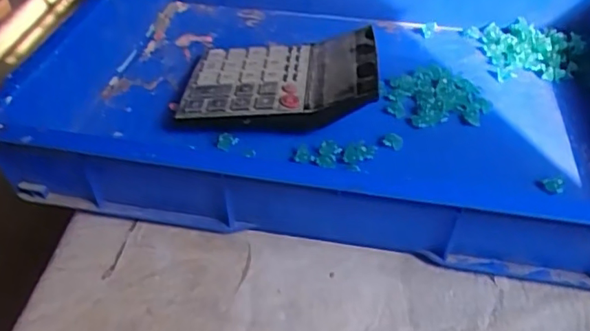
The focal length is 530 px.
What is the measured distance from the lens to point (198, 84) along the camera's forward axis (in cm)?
55.7

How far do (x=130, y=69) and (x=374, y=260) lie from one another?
1.191ft

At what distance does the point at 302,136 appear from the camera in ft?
1.740

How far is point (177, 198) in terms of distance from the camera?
0.455m

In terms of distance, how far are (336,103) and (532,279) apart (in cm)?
22.7

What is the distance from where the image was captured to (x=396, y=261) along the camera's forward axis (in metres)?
0.442

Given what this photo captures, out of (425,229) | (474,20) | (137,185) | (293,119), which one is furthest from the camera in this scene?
(474,20)

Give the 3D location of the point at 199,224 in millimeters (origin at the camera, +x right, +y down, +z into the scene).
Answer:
(-83, 51, 459)

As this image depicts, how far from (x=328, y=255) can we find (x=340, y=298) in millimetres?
42

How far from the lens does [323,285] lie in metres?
0.424

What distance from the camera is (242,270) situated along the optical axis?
0.433 meters

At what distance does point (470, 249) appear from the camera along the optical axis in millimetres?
423

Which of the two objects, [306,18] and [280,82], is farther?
[306,18]

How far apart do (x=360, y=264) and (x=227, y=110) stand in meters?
0.200

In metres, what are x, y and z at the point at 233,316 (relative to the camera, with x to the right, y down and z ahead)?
(-0.047, 0.116, 0.406)

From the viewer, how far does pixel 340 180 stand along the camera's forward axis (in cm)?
38.0

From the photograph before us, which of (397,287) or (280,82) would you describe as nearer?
(397,287)

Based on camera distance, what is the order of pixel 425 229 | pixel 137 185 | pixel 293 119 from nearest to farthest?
pixel 425 229
pixel 137 185
pixel 293 119

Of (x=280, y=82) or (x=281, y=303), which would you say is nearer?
(x=281, y=303)

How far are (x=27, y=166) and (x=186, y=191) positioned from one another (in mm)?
139

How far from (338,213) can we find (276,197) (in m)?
0.054

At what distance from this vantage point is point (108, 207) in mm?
466

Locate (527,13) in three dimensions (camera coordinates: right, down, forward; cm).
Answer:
(28.7, -18.8, 65.7)
